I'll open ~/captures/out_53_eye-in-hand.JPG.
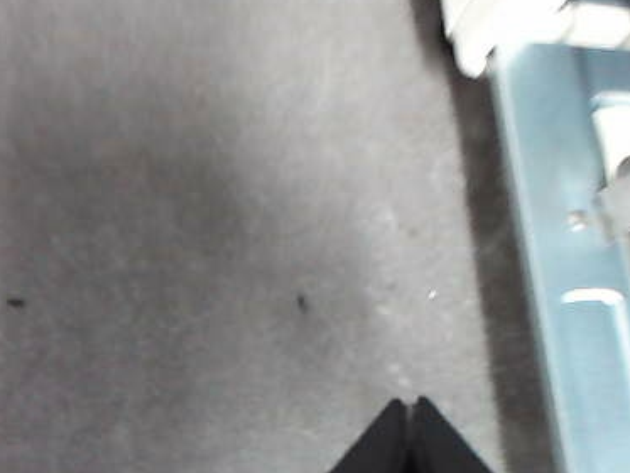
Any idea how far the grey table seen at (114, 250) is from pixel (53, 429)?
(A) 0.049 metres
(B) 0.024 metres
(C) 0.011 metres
A
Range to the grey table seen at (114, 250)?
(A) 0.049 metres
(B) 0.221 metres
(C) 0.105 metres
B
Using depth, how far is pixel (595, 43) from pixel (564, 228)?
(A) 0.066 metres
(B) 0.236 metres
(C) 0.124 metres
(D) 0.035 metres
A
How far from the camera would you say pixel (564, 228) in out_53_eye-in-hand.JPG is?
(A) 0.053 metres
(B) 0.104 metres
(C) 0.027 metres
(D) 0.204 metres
D
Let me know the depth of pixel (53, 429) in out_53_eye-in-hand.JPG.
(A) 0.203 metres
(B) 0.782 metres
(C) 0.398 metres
A
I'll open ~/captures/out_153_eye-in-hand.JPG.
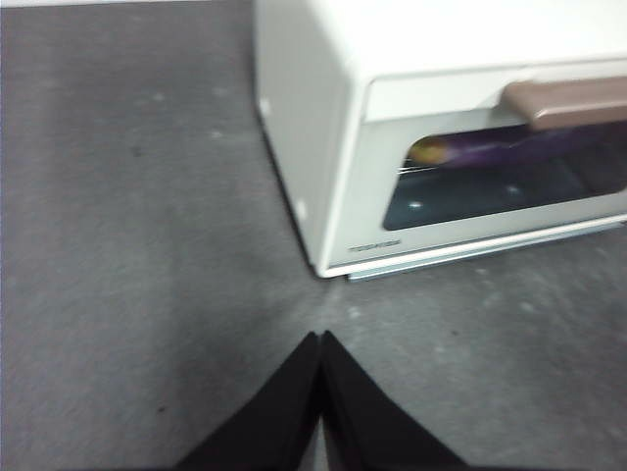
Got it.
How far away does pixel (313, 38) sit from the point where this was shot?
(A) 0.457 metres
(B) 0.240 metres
B
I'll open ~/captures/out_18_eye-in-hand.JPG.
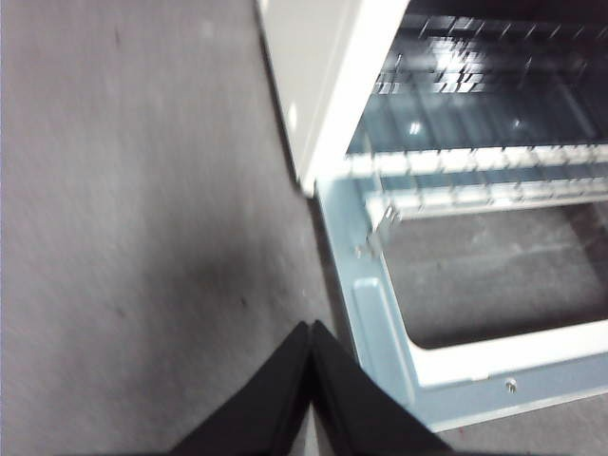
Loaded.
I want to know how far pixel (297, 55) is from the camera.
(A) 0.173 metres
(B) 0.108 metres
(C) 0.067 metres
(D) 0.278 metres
D
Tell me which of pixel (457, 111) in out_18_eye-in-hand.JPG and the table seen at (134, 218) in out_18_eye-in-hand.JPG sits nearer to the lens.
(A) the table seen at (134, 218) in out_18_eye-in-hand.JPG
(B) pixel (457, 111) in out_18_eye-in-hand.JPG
A
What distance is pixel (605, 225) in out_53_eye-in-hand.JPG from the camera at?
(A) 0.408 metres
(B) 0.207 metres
B
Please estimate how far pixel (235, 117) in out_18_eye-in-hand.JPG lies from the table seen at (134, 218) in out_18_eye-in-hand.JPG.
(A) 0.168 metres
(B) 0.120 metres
B
